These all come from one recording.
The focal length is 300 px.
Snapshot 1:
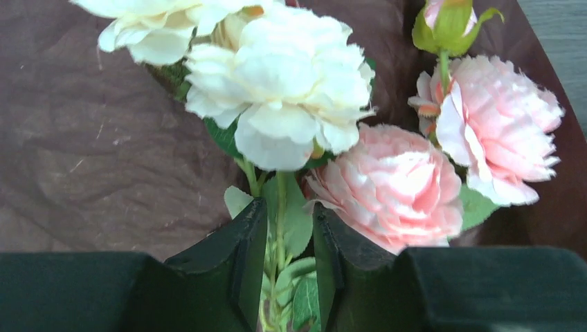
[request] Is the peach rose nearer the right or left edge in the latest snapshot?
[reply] right
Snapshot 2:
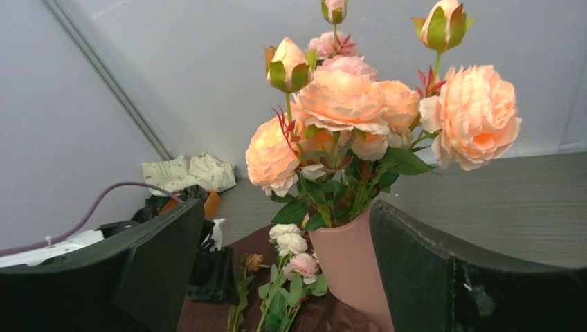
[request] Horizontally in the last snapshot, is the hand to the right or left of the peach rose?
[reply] left
